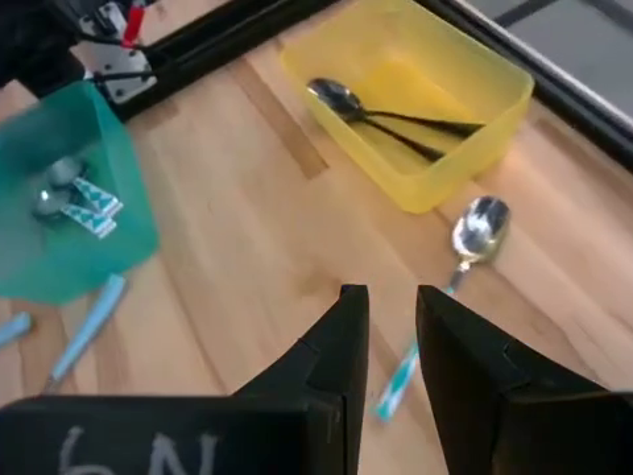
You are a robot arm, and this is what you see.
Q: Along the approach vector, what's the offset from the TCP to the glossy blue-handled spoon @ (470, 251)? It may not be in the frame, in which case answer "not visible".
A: 193 mm
